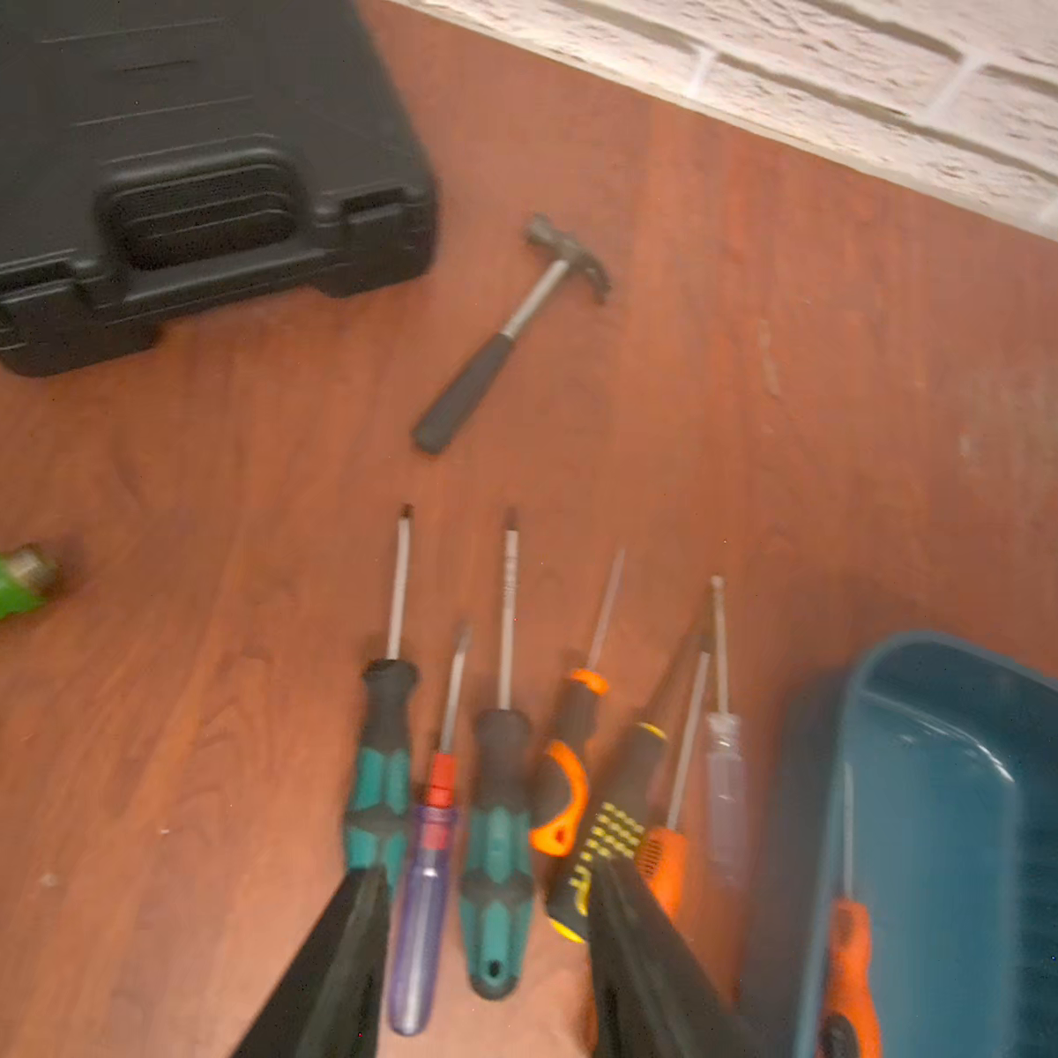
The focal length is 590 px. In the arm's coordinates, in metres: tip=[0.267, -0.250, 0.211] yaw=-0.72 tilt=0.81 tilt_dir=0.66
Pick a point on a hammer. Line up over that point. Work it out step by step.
Hammer: at (445, 416)
Going straight down, the gripper lands at: (416, 784)
Offset right in the image ≈ 0.009 m
Offset up in the image ≈ 0.182 m
Image right, in the arm's axes = (cos(yaw), sin(yaw)) = (cos(-0.72), sin(-0.72)) = (0.752, -0.659)
Image up, in the arm's axes = (-sin(yaw), cos(yaw)) = (0.659, 0.752)
Move = offset right · image right + offset up · image up = 0.009 · (0.752, -0.659) + 0.182 · (0.659, 0.752) = (0.127, 0.131) m
Target = tip + move = (0.267, -0.250) + (0.127, 0.131) = (0.394, -0.119) m
Length of the move = √(0.127² + 0.131²) = 0.182 m
Lined up to begin with (within 0.02 m)? 0.182 ≥ 0.02, so no
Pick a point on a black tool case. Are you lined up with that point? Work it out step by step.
Black tool case: at (163, 160)
Going straight down, the gripper lands at: (416, 784)
Offset right in the image ≈ -0.135 m
Offset up in the image ≈ 0.269 m
Image right, in the arm's axes = (cos(yaw), sin(yaw)) = (cos(-0.72), sin(-0.72)) = (0.752, -0.659)
Image up, in the arm's axes = (-sin(yaw), cos(yaw)) = (0.659, 0.752)
Move = offset right · image right + offset up · image up = -0.135 · (0.752, -0.659) + 0.269 · (0.659, 0.752) = (0.076, 0.291) m
Target = tip + move = (0.267, -0.250) + (0.076, 0.291) = (0.343, 0.041) m
Length of the move = √(0.076² + 0.291²) = 0.301 m
Lined up (within 0.02 m)? 0.301 ≥ 0.02, so no
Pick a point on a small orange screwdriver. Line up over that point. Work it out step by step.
Small orange screwdriver: at (851, 964)
Going straight down, the gripper lands at: (416, 784)
Offset right in the image ≈ 0.198 m
Offset up in the image ≈ -0.072 m
Image right, in the arm's axes = (cos(yaw), sin(yaw)) = (cos(-0.72), sin(-0.72)) = (0.752, -0.659)
Image up, in the arm's axes = (-sin(yaw), cos(yaw)) = (0.659, 0.752)
Move = offset right · image right + offset up · image up = 0.198 · (0.752, -0.659) + (-0.072) · (0.659, 0.752) = (0.101, -0.185) m
Target = tip + move = (0.267, -0.250) + (0.101, -0.185) = (0.368, -0.435) m
Length of the move = √(0.101² + (-0.185)²) = 0.211 m
Lined up to begin with (within 0.02 m)? 0.211 ≥ 0.02, so no
